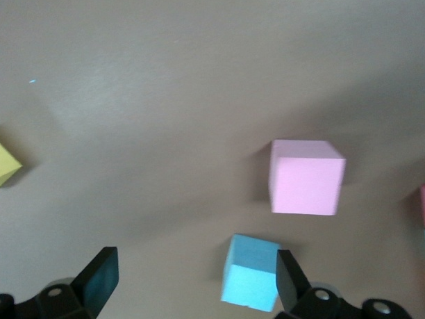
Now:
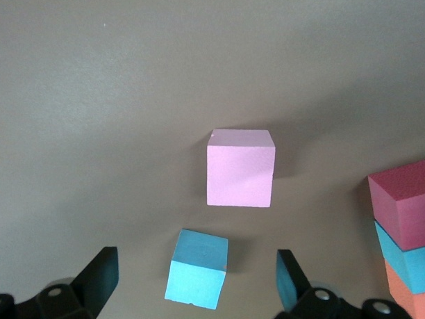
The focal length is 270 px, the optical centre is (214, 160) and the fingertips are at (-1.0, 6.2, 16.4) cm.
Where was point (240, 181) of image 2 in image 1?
[307, 191]
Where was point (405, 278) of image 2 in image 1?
out of view
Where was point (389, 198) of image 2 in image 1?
out of view
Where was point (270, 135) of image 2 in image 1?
[334, 147]
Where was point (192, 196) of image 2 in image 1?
[249, 202]
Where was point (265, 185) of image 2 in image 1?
[329, 195]
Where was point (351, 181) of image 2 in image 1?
[406, 190]
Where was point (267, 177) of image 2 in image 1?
[331, 187]
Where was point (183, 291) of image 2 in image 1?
[240, 294]
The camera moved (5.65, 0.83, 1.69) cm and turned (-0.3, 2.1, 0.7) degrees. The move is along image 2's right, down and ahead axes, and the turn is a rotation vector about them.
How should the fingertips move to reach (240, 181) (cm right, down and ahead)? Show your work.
Same point in image 1: (307, 191)
Lens distortion: small
With the camera's turn undone = (307, 191) rotated by (0.3, -2.1, -0.7) degrees = (296, 188)
Disparity in x = 296 − 240 = 56 px
Pixels from centre = 296 − 214 = 82 px
Depth = (focal length × move right − pixels from centre × move ahead) / disparity = (270 × 5.65 − 82 × 1.69) / 56 = (1525.5 − 138.58) / 56 = 1386.92 / 56 = 24.8 cm
Right of the camera = (x − centre x) × depth / focal length = (240 − 214) × 24.8 / 270 = 2.4 cm
Down from the camera = (y − centre y) × depth / focal length = (181 − 160) × 24.8 / 270 = 1.9 cm
From the fingertips = (right, down, depth) − fingertips = (2.4, 1.9, 24.8) − (-1.0, 6.2, 16.4) = (3.4, -4.3, 8.4) cm
Between the fingers? no
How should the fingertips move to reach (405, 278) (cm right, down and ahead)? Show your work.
Same point in image 1: out of view, so can't triangulate
Depth by eye ≈ 28.6 cm
Right of the camera ≈ 20.5 cm
Down from the camera ≈ 12.6 cm
From the fingertips = (right, down, depth) − fingertips = (20.5, 12.6, 28.6) − (-1.0, 6.2, 16.4) = (21.5, 6.4, 12.2) cm
Between the fingers? no
